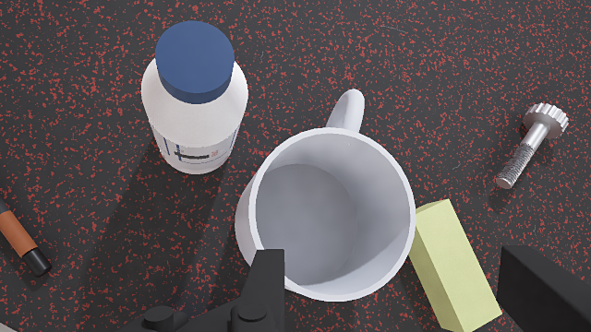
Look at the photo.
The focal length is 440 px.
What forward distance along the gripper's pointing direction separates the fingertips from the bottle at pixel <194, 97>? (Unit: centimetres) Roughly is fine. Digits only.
8
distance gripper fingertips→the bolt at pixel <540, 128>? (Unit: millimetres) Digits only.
274
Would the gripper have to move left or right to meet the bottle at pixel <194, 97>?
left
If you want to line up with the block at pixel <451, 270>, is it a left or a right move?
right
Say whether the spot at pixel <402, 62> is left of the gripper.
No
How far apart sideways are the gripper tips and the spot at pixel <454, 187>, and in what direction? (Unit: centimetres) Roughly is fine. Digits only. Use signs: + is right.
10
